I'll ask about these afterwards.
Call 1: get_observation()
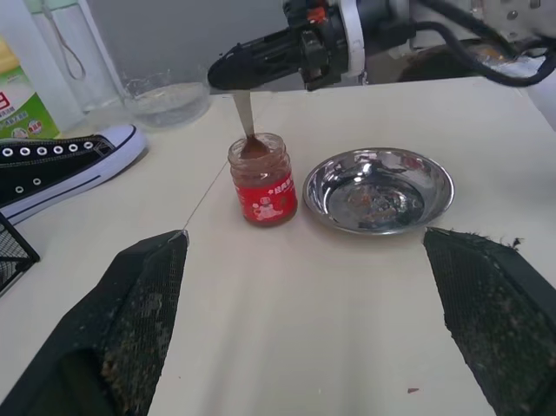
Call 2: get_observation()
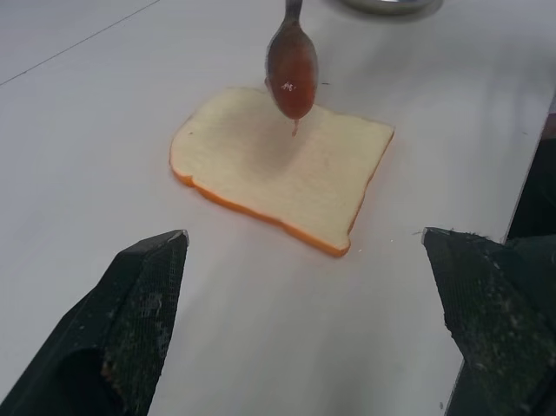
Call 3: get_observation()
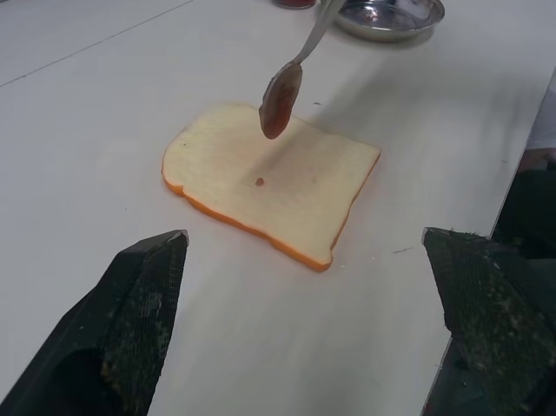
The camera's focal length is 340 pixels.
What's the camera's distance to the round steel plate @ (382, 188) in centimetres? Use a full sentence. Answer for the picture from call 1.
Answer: From where the picture was taken, the round steel plate @ (382, 188) is about 35.5 cm away.
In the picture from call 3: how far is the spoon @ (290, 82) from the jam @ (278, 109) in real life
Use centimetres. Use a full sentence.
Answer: In the real scene, the jam @ (278, 109) and the spoon @ (290, 82) are separated by 1.7 cm, point to point.
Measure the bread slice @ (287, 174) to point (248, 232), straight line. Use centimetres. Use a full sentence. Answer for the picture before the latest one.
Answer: Going straight from the bread slice @ (287, 174) to point (248, 232) covers 4.5 cm.
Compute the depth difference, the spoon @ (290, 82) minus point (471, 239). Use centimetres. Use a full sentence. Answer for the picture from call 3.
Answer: Depth-wise, the spoon @ (290, 82) exceeds point (471, 239) by 9.3 cm.
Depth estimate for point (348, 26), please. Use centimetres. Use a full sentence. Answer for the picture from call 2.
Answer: Point (348, 26) has a depth from the camera of 34.2 cm.
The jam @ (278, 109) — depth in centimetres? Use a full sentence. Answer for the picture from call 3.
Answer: Relative to the camera, the jam @ (278, 109) sits at a depth of 18.6 cm.
